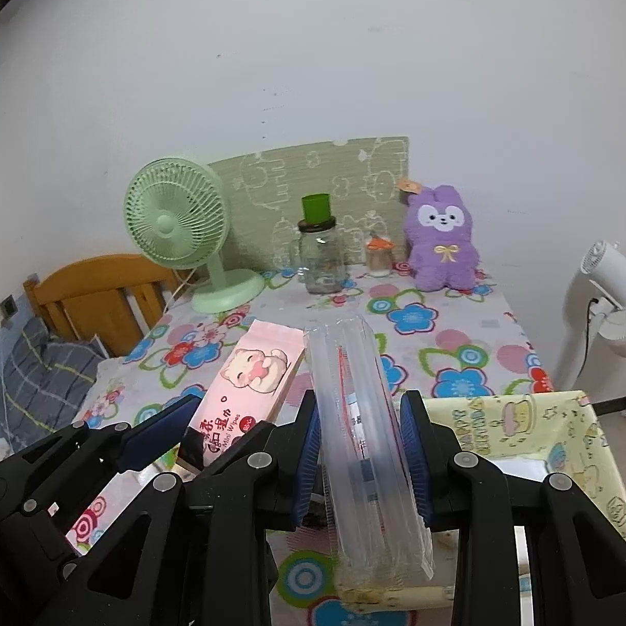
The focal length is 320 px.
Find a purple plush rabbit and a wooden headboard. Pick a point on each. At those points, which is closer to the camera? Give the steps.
Purple plush rabbit: pixel (443, 240), depth ≈ 56.2 cm
Wooden headboard: pixel (91, 297), depth ≈ 77.3 cm
Depths: 56.2 < 77.3
Closer to the camera: purple plush rabbit
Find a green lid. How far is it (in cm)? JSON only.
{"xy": [317, 209], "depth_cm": 53.8}
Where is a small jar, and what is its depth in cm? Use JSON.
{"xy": [379, 256], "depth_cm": 63.3}
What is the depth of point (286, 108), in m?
0.542
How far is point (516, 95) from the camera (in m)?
0.489
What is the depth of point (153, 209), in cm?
43.2
